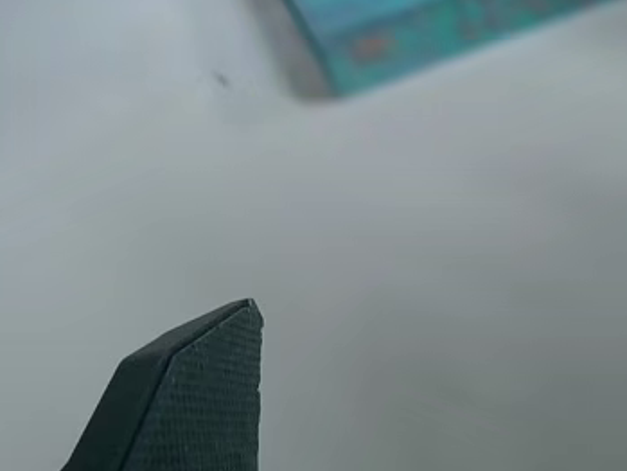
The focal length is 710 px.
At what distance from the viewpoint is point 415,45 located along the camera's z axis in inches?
11.31

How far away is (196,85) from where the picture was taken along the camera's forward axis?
1.119ft

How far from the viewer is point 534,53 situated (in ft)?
0.904

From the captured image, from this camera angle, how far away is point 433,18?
282 mm

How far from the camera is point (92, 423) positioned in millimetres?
75

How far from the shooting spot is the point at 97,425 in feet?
0.243

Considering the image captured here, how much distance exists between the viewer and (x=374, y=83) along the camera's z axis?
0.293 meters

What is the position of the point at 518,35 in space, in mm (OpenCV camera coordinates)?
(86, -85, 291)

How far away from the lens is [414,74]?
0.294 meters

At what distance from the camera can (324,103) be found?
0.978 ft
